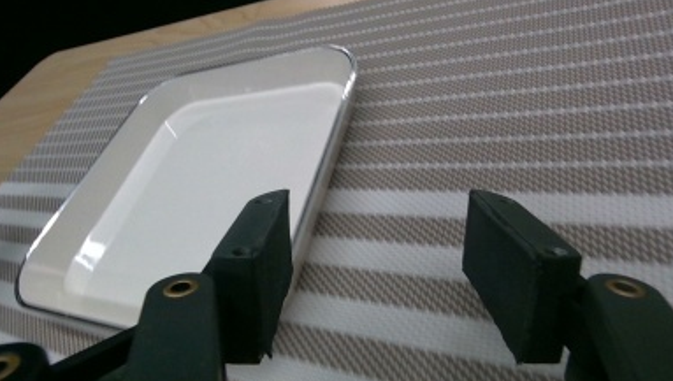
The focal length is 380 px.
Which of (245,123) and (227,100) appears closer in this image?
(245,123)

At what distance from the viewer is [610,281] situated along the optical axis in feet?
0.194

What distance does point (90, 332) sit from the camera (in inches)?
6.60

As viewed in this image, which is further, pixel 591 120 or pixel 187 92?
pixel 187 92

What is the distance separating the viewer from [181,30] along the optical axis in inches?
13.41

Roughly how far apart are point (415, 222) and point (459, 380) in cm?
5.3

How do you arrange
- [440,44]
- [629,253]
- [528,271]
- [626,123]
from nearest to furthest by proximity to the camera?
[528,271], [629,253], [626,123], [440,44]

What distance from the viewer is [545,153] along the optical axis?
0.131 m

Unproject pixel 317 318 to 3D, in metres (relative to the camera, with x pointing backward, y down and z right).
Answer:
(-0.129, 0.044, -0.007)

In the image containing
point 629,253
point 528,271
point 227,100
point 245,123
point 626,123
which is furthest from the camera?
point 227,100

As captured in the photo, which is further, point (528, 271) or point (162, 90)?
point (162, 90)

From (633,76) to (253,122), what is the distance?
170 mm

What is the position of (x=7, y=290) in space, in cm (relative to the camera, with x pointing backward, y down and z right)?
(-21.2, 5.5, -18.1)

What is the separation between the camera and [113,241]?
19.7 centimetres

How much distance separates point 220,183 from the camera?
7.52 inches

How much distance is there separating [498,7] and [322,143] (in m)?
0.108

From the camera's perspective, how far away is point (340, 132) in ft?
0.540

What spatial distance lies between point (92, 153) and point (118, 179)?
73mm

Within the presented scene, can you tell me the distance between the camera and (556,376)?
93 millimetres

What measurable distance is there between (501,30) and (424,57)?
0.036 m

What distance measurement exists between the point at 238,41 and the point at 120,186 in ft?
0.437

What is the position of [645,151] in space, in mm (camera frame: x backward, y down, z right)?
(-117, -12, 98)

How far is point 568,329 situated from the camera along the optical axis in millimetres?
62
